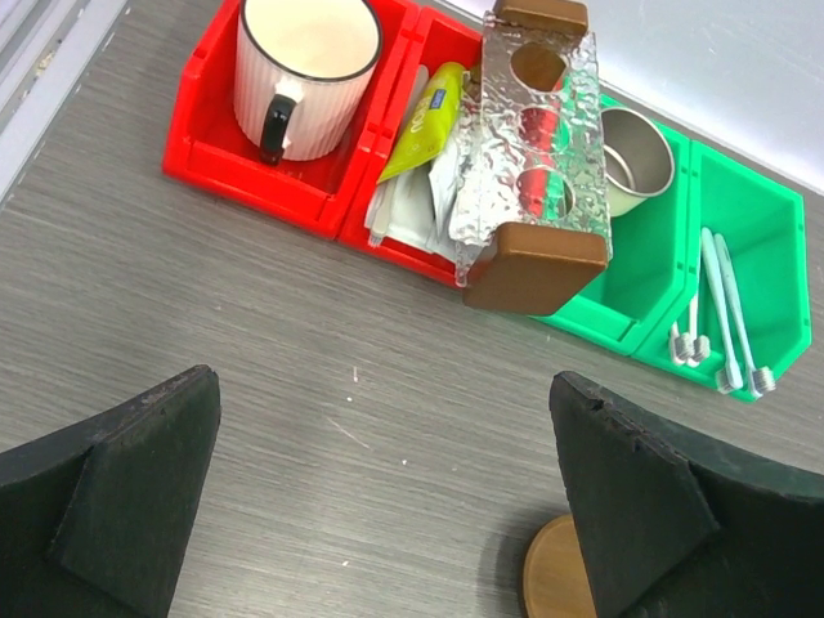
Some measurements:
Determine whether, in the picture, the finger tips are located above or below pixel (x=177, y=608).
Above.

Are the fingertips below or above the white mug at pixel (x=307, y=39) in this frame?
Below.

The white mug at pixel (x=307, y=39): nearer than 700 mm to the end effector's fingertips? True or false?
True.

